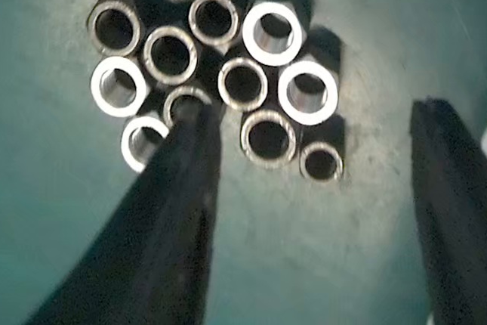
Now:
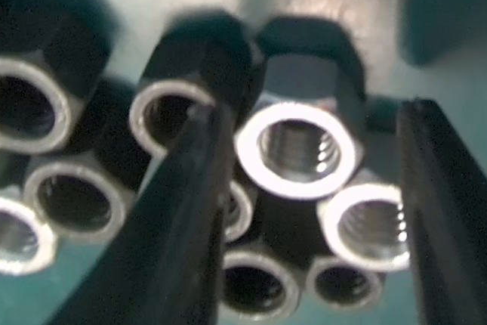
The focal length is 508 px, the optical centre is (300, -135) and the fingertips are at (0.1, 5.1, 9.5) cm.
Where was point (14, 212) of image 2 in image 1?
[152, 127]
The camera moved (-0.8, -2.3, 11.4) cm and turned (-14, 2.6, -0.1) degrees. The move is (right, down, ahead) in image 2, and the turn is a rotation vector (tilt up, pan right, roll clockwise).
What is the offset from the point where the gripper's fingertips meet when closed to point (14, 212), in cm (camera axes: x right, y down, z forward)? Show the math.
Same point in image 1: (152, 127)
Lens distortion: small
With the camera's turn undone = (152, 127) rotated by (14, -2.6, 0.1) degrees = (140, -13)
Shift in y = -13 - 212 = -225 px
Pixels from centre = -13 - (-135) = 122 px
Depth = (focal length · move down - pixels from centre · move ahead) / shift = (508 · (-2.3) - 122 · 11.4) / (-225) = (-1168.4 - 1390.8) / (-225) = -2559.2 / (-225) = 11.4 cm
Right of the camera ≈ -6.4 cm
Down from the camera ≈ 7.3 cm
Offset = (right, down, depth) - fingertips = (-6.4, 7.3, 11.4) - (0.1, 5.1, 9.5) = (-6.5, 2.2, 1.9) cm
Between the fingers? no
